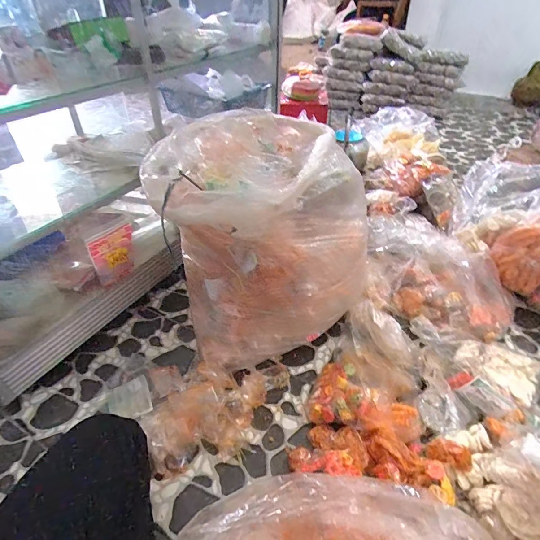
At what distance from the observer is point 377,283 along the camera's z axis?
39.07 inches

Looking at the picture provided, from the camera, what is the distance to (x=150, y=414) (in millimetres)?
769

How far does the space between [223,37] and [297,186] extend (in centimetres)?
52.9

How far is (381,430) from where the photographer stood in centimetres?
70.4

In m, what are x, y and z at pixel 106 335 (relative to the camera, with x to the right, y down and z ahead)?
(-0.437, 0.176, 0.947)

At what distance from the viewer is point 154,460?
68.7cm

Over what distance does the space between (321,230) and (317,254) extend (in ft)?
0.154

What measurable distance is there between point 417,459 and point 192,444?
44.1cm

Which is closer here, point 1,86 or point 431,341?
point 1,86

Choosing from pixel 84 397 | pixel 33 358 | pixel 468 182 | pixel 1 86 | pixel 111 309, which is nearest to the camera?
pixel 1 86

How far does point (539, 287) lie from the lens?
3.154ft

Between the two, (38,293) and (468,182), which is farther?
(468,182)

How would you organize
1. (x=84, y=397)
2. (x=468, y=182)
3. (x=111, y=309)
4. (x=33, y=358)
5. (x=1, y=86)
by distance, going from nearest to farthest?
(x=1, y=86) → (x=33, y=358) → (x=84, y=397) → (x=111, y=309) → (x=468, y=182)

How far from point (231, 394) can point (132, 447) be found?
22.5cm

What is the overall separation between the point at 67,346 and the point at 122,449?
32.0 centimetres

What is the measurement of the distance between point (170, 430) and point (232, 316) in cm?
26.3

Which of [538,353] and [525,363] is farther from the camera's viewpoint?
[538,353]

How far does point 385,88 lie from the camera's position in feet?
7.692

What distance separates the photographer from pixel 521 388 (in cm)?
75.0

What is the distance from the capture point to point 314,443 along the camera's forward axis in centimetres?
72.4

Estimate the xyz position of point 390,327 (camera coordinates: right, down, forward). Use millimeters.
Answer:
(280, 133, 820)

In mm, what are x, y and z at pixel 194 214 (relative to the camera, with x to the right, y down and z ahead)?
(-132, -97, 616)

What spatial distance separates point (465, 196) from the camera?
44.44 inches
